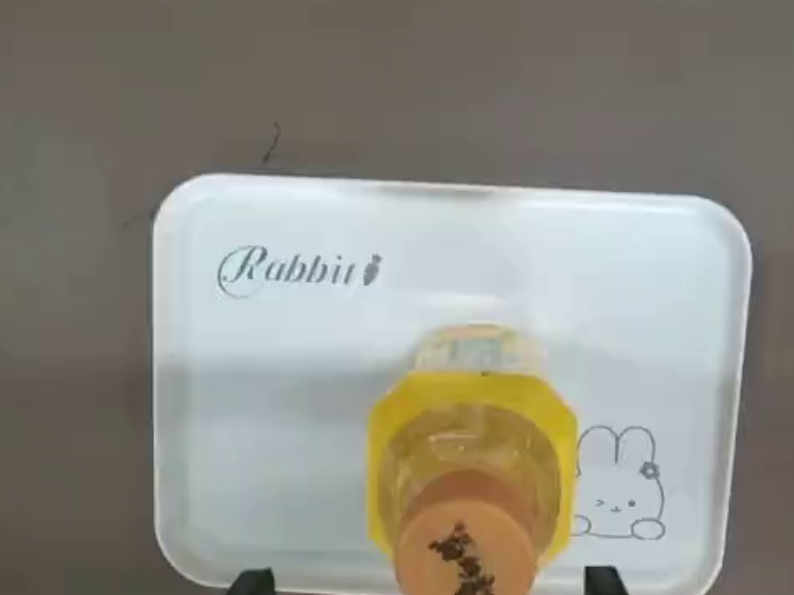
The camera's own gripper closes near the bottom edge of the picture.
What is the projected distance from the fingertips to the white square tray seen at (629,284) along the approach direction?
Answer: That'd be 19 cm.
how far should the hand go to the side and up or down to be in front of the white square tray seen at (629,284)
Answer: Slide 9 cm right and 7 cm up.
